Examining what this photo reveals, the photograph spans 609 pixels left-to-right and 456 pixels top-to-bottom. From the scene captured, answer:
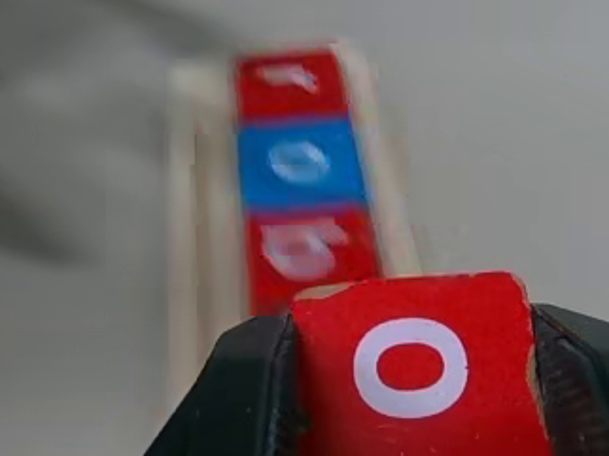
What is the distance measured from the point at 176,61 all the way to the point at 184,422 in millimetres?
180

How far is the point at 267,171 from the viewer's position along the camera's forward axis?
0.193m

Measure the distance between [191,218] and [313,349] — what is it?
107mm

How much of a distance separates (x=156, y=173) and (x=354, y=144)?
56 millimetres

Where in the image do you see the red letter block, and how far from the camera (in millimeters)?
[417,400], 88 millimeters

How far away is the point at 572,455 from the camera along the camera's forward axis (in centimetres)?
7.7

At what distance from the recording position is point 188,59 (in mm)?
236

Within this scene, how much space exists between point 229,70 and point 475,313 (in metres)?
0.155

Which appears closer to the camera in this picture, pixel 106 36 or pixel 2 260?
pixel 2 260

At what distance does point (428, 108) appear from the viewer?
0.219 meters

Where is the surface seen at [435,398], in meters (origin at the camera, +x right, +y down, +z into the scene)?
(0.016, 0.020, 0.088)

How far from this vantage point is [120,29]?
0.807 feet

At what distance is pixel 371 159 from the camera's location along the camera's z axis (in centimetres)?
20.5

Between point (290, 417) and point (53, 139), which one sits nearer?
point (290, 417)

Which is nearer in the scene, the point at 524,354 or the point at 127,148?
the point at 524,354

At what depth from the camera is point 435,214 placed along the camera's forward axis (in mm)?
193

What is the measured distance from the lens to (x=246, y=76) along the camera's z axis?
0.716ft

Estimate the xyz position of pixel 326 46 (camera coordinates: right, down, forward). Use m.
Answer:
(0.007, -0.055, 0.227)
